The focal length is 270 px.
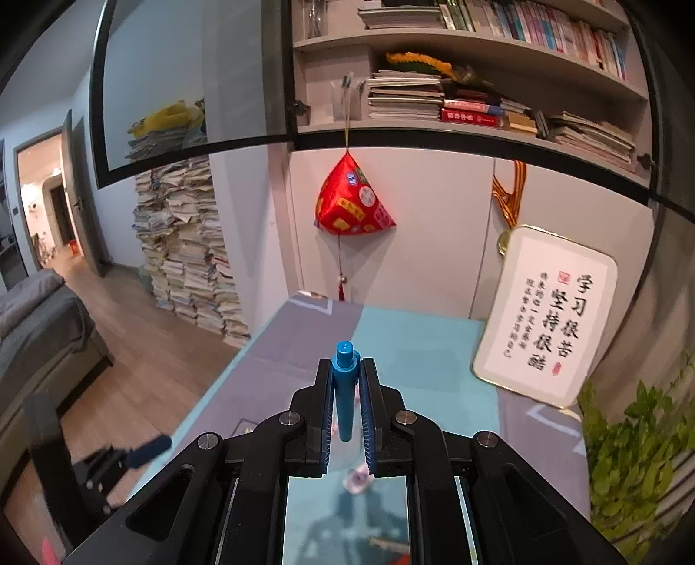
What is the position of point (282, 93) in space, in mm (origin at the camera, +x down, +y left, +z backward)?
(-538, 165, -545)

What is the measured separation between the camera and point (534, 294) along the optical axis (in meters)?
0.316

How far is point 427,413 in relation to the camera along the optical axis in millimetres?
331

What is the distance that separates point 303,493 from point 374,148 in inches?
26.18

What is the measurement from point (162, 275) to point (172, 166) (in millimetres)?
683

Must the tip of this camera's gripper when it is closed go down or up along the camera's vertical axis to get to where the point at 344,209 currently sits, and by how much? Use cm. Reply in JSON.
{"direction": "up", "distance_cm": 21.6}

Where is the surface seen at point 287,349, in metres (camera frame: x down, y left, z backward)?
(0.091, 0.100, -0.452)

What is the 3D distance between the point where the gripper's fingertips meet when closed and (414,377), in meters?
0.292

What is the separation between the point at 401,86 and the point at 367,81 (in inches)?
3.56

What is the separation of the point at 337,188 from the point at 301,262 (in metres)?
0.324

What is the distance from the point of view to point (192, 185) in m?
0.843

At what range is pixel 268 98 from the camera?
51.7cm

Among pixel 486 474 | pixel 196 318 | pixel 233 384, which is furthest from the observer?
pixel 196 318

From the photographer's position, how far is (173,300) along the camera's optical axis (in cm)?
134.5

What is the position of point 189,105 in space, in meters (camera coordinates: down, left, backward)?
(-0.673, 0.550, -0.642)

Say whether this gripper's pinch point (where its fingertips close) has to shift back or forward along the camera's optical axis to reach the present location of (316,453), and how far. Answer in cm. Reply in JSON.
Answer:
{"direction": "back", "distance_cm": 6.0}

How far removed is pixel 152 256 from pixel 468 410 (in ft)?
5.307

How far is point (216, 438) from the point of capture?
66mm

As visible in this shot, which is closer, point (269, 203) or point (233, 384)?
point (233, 384)

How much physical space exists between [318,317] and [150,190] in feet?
3.729

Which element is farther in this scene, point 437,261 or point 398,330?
point 437,261

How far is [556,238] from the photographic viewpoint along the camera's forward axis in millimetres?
290

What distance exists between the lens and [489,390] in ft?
1.145

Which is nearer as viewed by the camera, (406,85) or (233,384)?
(233,384)

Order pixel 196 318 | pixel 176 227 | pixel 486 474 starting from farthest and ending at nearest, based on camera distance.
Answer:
1. pixel 196 318
2. pixel 176 227
3. pixel 486 474

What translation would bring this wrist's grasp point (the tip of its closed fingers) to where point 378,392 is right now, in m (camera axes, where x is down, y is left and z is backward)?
(-0.001, -0.011, 0.035)

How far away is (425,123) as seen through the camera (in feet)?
1.653
